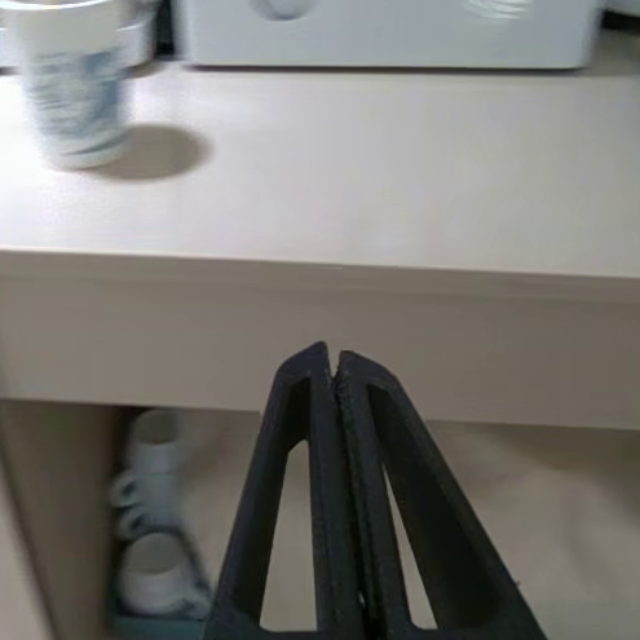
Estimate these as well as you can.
Suppose two copies of the white cup slid sideways at the same speed in opposite directions. Which way, right or left, is the one that exits the photo last going? -> right
To get the white cup centred in the shot as soon as possible, should the camera turn right or left? -> left
